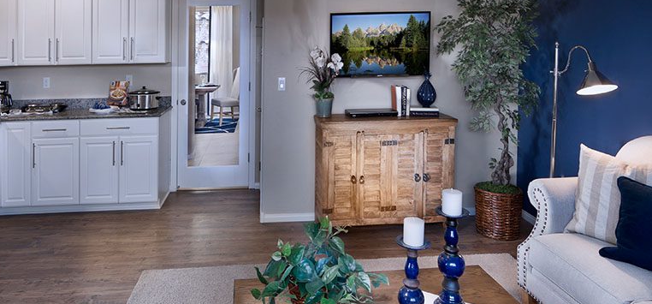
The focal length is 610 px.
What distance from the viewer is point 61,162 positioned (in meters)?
5.36

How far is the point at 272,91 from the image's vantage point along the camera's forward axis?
515 cm

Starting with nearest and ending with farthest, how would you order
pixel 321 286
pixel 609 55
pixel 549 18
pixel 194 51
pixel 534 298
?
pixel 321 286 < pixel 534 298 < pixel 609 55 < pixel 549 18 < pixel 194 51

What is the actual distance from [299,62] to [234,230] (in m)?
1.51

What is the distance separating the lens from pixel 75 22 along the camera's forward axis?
18.4ft

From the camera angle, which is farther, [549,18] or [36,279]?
[549,18]

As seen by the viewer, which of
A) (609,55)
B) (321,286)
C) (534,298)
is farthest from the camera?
(609,55)

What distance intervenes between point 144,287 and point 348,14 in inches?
110

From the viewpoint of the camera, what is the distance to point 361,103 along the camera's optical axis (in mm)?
5287

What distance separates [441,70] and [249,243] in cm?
222

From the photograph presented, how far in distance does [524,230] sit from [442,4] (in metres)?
2.00

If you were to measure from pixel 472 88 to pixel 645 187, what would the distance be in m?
2.08

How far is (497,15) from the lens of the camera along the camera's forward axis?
4740 millimetres

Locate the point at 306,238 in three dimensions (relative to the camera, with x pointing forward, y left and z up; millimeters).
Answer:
(4734, 152, -673)

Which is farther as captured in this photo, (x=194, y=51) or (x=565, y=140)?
(x=194, y=51)

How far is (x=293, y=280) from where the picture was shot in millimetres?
2063

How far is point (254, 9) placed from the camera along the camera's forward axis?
6429 mm

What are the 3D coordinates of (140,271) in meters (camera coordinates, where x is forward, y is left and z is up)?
(3.94, 1.22, -0.78)

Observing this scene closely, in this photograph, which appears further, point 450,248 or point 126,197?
point 126,197

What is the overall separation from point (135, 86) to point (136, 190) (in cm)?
122

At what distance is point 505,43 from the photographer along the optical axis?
4633mm

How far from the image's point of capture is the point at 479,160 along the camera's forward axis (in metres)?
5.50

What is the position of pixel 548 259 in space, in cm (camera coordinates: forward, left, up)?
(303, -109, -53)
